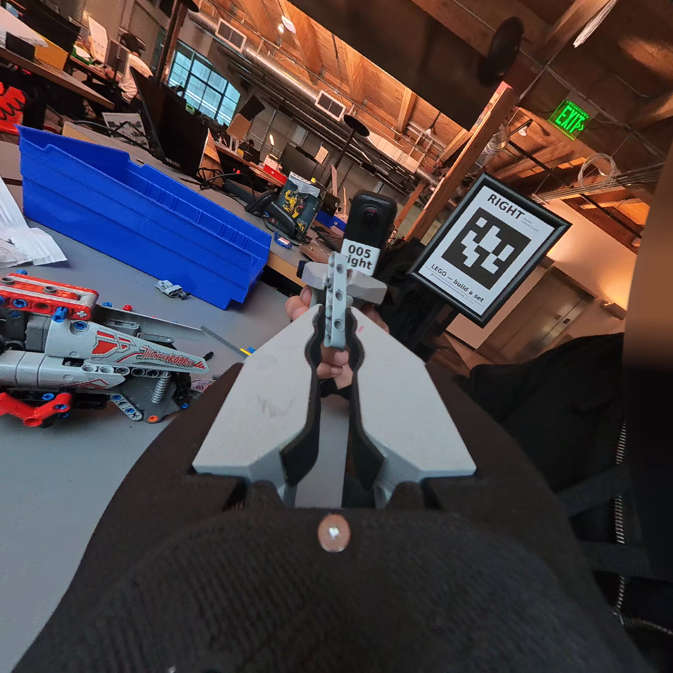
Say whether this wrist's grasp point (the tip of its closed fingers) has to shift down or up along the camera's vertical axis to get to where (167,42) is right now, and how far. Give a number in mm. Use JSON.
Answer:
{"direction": "up", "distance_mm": 3745}

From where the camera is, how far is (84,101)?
217.9 cm

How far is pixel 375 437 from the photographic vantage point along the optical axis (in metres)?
0.07

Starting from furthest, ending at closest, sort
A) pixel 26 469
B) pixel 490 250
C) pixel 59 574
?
pixel 490 250 > pixel 26 469 > pixel 59 574

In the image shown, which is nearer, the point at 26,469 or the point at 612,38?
the point at 26,469

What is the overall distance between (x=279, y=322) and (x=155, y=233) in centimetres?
22.1

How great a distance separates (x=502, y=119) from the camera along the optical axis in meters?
3.14

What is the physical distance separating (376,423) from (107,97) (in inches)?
218.17

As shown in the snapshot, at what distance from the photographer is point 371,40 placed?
327.9 centimetres

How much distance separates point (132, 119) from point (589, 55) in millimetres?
4456

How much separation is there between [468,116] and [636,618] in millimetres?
4507

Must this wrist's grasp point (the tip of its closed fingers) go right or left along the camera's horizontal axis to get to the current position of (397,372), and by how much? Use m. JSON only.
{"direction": "right", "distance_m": 0.020}

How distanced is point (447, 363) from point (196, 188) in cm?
385.4

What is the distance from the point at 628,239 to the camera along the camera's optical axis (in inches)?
177.65

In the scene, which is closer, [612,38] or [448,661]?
[448,661]

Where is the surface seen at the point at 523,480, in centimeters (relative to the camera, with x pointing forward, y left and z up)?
(6.2, -4.1, -3.1)

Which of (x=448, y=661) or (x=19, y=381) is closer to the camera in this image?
(x=448, y=661)

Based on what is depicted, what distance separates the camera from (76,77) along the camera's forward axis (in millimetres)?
3661

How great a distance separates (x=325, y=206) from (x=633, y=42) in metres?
3.09

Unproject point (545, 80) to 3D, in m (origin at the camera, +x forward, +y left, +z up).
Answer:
(3.003, -2.220, 2.723)

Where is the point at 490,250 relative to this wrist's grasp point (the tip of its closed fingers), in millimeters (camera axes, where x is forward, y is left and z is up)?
(564, -390, 204)

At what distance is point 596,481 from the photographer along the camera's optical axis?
22.2 centimetres

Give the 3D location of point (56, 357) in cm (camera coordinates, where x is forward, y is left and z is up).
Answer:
(16.2, 16.0, -1.2)

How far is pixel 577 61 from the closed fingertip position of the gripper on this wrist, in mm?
4547

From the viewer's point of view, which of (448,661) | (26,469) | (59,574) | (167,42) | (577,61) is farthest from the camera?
(167,42)

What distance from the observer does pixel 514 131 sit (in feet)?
12.69

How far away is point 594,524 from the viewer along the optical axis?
0.707 ft
